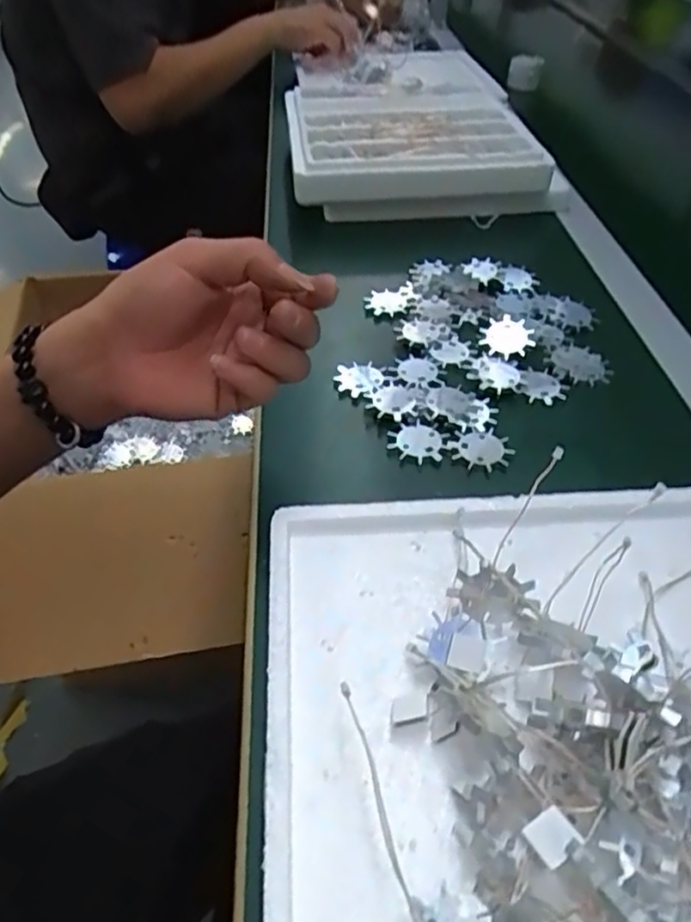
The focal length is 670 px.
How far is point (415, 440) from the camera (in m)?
0.433
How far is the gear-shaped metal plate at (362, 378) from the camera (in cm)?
48.2
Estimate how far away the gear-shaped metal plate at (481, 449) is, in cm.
42.7
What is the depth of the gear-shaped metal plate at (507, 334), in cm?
50.9
